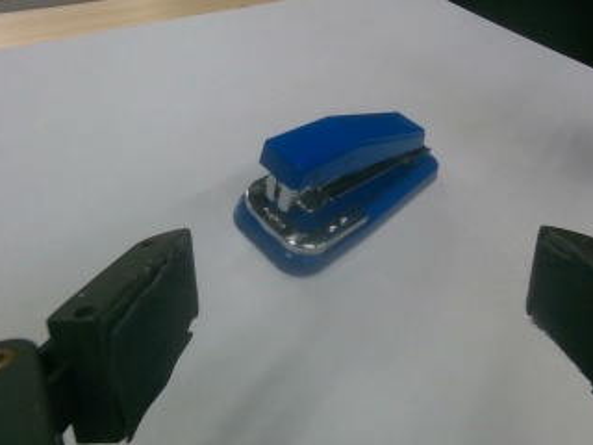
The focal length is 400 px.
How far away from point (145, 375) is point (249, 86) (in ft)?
0.87

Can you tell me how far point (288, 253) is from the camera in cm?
19.1

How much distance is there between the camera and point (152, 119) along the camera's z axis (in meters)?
0.26

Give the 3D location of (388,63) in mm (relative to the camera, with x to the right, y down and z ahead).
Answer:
(85, -147, 367)

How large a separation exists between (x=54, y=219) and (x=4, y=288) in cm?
3.9

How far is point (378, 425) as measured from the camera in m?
0.15

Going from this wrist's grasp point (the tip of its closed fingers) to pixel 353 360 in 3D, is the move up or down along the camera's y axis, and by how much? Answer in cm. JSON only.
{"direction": "down", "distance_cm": 5.1}

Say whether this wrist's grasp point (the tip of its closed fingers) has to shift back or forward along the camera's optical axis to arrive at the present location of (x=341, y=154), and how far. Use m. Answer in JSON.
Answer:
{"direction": "forward", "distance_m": 0.066}

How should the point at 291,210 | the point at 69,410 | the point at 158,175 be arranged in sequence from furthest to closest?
the point at 158,175
the point at 291,210
the point at 69,410

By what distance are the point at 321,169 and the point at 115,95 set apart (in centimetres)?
17.2

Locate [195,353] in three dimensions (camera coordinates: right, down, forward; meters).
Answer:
(-0.040, 0.052, 0.163)

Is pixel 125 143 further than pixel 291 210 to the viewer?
Yes

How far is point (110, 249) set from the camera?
191 mm

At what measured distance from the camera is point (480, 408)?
162 mm

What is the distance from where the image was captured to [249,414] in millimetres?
150

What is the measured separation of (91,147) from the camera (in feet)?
0.77

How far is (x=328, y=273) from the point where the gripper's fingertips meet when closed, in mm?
88

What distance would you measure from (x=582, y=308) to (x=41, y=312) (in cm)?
18.3

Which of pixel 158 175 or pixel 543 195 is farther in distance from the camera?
pixel 543 195

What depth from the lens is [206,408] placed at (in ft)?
0.49

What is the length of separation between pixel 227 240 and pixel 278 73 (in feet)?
0.58

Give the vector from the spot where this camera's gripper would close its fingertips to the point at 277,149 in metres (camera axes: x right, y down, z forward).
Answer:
(-0.025, -0.038, 0.056)

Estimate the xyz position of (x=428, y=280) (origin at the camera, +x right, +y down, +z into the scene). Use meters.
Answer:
(0.069, 0.030, 0.204)

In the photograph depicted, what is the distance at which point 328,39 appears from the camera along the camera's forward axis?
38.3 centimetres

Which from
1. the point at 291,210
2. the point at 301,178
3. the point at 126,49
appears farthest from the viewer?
the point at 126,49

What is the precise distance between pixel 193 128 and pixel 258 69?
0.10 metres
